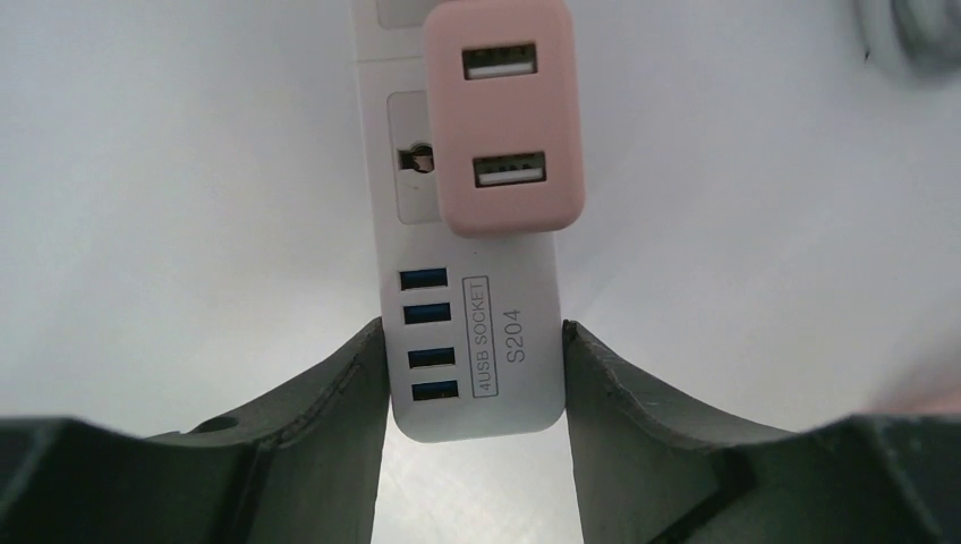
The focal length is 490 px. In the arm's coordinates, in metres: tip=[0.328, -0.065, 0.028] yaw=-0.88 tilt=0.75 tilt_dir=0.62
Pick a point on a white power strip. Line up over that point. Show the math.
White power strip: pixel (516, 374)
Spot straight below the gripper: (478, 331)
Error right in the picture ≈ 0.008 m
Error up in the picture ≈ -0.006 m
Picture right, in the arm's axes = (cos(yaw), sin(yaw)) = (cos(-0.88), sin(-0.88)) = (0.637, -0.771)
Picture up, in the arm's axes = (-sin(yaw), cos(yaw)) = (0.771, 0.637)
Move = error right × picture right + error up × picture up = 0.008 × (0.637, -0.771) + (-0.006) × (0.771, 0.637) = (0.000, -0.010) m
Goal = tip + move = (0.328, -0.065) + (0.000, -0.010) = (0.328, -0.075) m
Distance to move = √(0.000² + (-0.010)²) = 0.010 m
Lined up before moving (within 0.02 m)? 0.010 < 0.02, so yes
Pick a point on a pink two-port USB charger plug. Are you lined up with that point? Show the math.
Pink two-port USB charger plug: pixel (504, 113)
Spot straight below the gripper: (478, 331)
Error right in the picture ≈ 0.004 m
Error up in the picture ≈ 0.056 m
Picture right, in the arm's axes = (cos(yaw), sin(yaw)) = (cos(-0.88), sin(-0.88)) = (0.637, -0.771)
Picture up, in the arm's axes = (-sin(yaw), cos(yaw)) = (0.771, 0.637)
Move = error right × picture right + error up × picture up = 0.004 × (0.637, -0.771) + 0.056 × (0.771, 0.637) = (0.046, 0.033) m
Goal = tip + move = (0.328, -0.065) + (0.046, 0.033) = (0.374, -0.032) m
Distance to move = √(0.046² + 0.033²) = 0.057 m
Lined up (within 0.02 m)? 0.057 ≥ 0.02, so no
